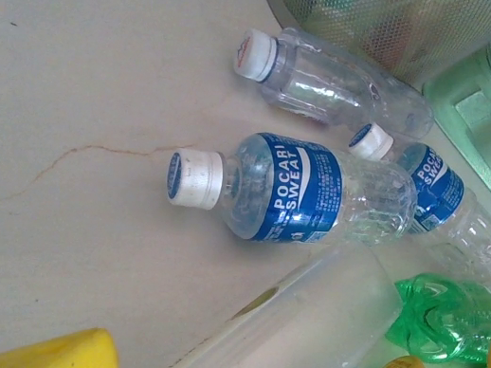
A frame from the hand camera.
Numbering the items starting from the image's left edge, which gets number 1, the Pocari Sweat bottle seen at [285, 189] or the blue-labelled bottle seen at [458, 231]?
the Pocari Sweat bottle
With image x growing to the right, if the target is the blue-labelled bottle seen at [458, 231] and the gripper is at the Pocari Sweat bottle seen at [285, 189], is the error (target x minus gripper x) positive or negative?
positive
